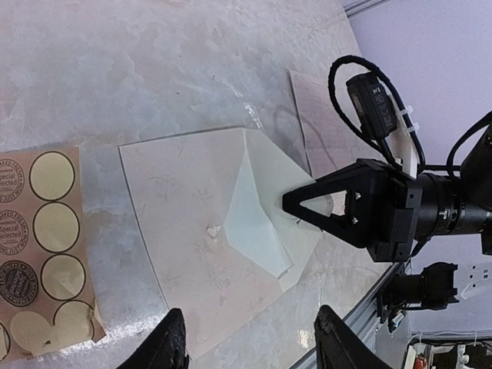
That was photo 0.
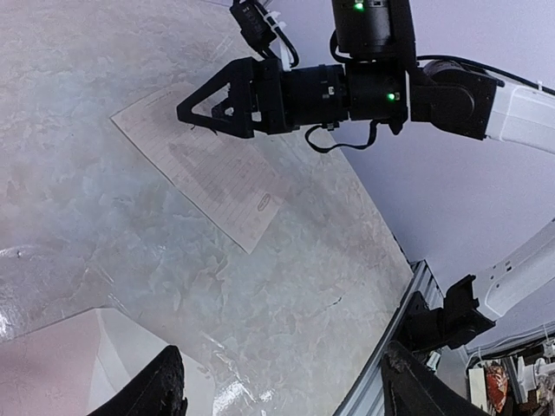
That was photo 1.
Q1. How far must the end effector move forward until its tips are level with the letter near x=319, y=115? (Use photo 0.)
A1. 305 mm

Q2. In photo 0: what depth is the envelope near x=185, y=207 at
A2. 192 mm

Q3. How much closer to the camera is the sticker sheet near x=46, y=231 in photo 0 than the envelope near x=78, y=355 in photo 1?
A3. 57 mm

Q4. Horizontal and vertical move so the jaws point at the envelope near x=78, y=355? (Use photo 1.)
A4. left: 148 mm; down: 86 mm

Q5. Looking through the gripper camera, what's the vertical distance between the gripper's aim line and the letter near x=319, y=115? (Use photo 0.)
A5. up: 15 mm

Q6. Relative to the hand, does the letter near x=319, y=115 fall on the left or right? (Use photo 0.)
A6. right

